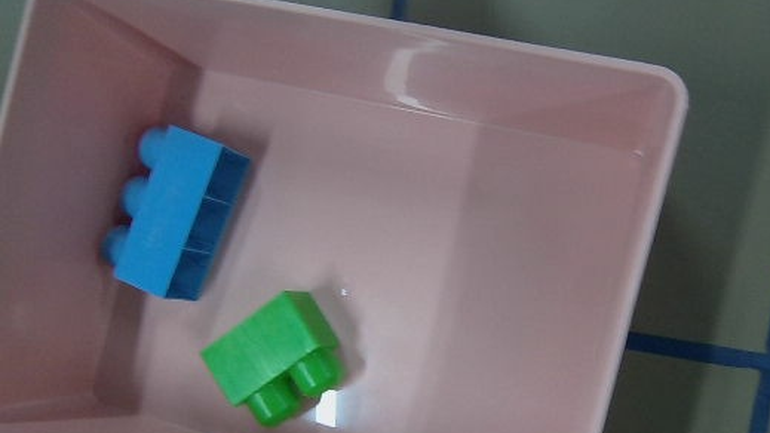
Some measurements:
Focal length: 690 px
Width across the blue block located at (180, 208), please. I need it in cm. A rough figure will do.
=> approximately 6 cm
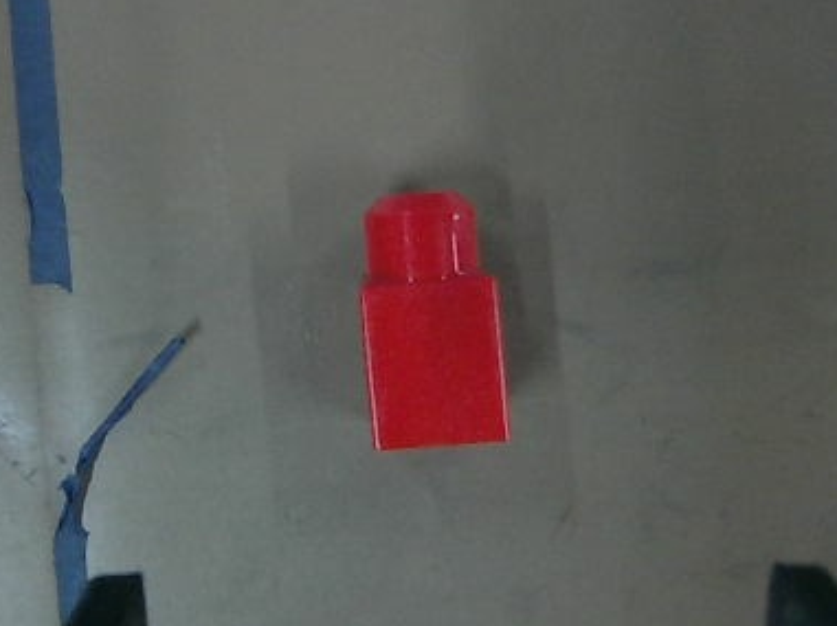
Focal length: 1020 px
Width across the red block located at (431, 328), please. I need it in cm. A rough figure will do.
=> approximately 3 cm
